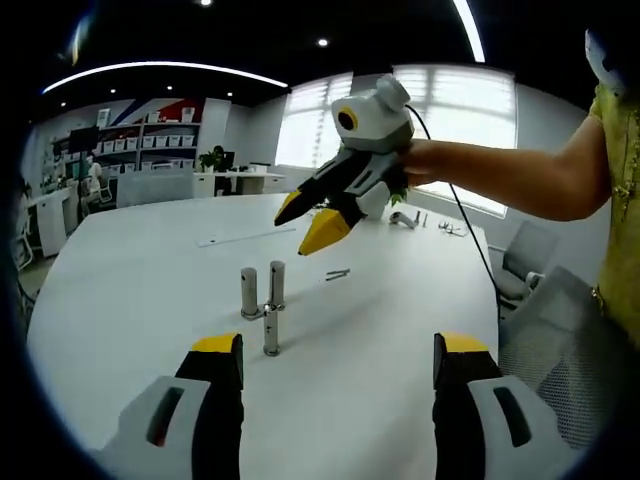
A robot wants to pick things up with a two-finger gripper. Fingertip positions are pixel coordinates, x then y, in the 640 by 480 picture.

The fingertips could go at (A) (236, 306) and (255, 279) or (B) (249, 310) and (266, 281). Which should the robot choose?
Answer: A

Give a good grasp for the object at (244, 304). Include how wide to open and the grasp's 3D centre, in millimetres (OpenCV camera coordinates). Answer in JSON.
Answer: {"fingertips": [[240, 303], [259, 283]], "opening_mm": 50, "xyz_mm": [-103, 60, 238]}

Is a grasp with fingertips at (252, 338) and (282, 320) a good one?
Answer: Yes

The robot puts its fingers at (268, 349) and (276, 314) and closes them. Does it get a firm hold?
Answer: Yes

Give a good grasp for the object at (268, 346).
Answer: [[258, 336], [282, 326]]

